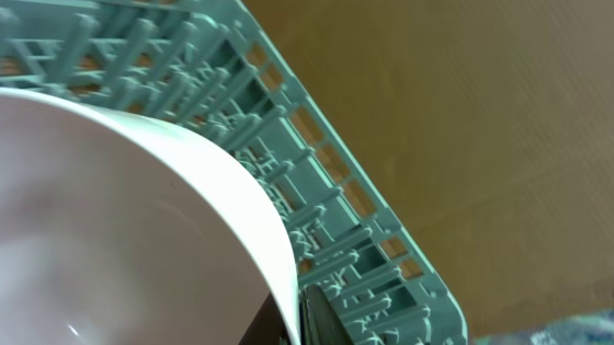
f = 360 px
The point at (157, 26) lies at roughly 0.367 meters from the camera.
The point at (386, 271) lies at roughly 0.384 meters from the camera.
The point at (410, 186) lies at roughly 0.548 meters from the camera.
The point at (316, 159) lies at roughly 0.421 meters from the camera.
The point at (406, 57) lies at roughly 0.497 meters from the camera.
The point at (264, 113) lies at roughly 0.425 meters from the camera.
